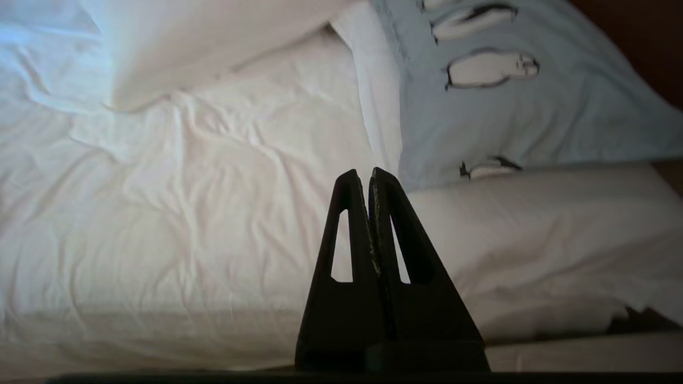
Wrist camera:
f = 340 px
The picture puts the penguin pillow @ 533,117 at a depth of 43.1 cm.
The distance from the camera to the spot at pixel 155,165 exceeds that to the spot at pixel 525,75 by 18.8 cm.
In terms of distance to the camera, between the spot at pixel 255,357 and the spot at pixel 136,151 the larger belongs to the spot at pixel 136,151.
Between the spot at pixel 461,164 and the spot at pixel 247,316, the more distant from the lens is the spot at pixel 247,316.
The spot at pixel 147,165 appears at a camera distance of 62.6 cm.
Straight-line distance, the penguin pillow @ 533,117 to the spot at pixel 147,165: 62.6 cm.
